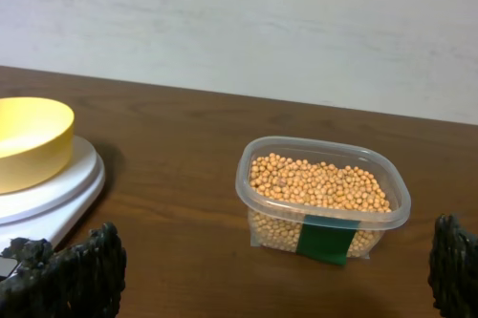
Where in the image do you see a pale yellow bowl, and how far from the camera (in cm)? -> x=10, y=138, 32.0 centimetres
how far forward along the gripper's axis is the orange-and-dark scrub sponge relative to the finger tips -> There isn't an orange-and-dark scrub sponge in this view.
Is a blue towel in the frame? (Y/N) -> N.
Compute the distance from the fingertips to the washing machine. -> I don't see a washing machine.
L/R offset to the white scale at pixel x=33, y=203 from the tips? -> The off-center distance of the white scale at pixel x=33, y=203 from the gripper centerline is 20.9 centimetres to the left.
